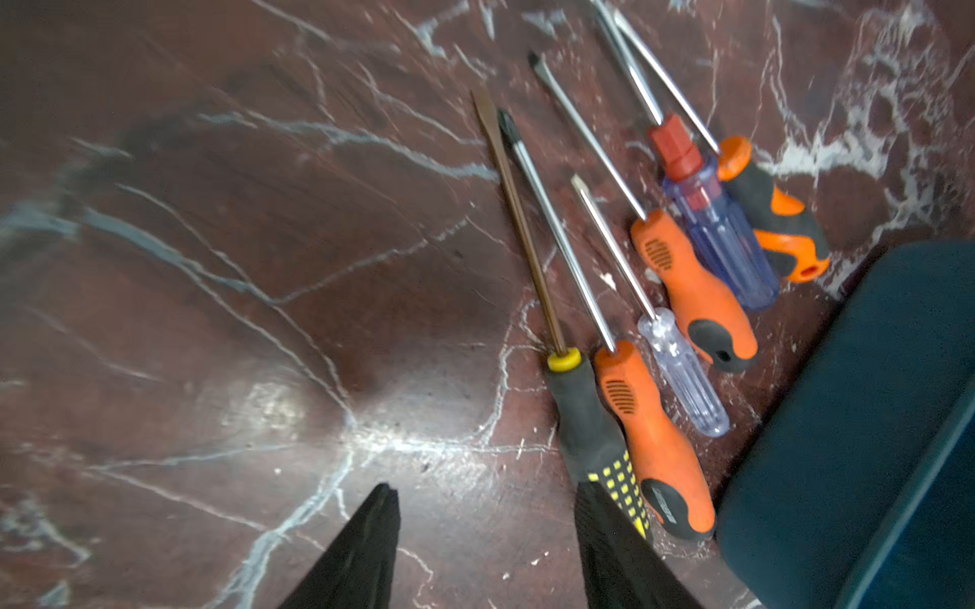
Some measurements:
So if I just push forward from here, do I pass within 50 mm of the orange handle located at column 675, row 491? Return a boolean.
False

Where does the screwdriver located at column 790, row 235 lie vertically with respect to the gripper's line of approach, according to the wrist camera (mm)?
45 mm up

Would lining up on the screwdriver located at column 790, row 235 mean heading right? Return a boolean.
True

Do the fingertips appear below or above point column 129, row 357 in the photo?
Below

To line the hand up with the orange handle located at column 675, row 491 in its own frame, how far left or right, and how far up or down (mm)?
83 mm right, 49 mm down

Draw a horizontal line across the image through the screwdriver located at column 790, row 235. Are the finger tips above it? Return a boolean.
False

